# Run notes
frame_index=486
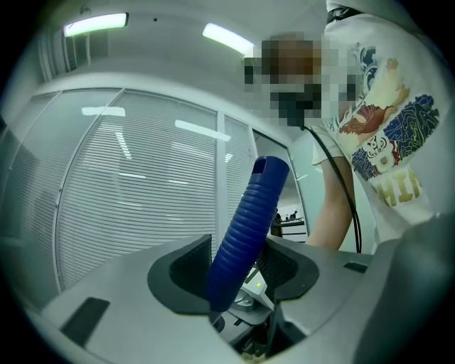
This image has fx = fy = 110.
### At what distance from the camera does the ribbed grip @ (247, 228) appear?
96 mm

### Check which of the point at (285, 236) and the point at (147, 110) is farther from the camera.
The point at (285, 236)

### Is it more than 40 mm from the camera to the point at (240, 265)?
Yes

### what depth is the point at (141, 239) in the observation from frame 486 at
501 mm

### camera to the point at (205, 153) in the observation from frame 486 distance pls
953 mm

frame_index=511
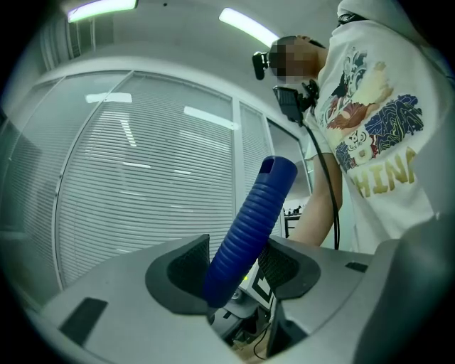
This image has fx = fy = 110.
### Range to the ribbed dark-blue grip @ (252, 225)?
96 mm

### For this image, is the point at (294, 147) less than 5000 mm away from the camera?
Yes

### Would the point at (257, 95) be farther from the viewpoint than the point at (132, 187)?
Yes

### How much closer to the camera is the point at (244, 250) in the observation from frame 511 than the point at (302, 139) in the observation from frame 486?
1553 mm

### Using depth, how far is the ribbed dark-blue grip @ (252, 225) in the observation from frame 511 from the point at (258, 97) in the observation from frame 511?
2030 mm

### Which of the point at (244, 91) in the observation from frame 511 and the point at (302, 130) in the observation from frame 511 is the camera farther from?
The point at (302, 130) in the observation from frame 511

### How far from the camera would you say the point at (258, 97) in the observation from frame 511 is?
1464 mm

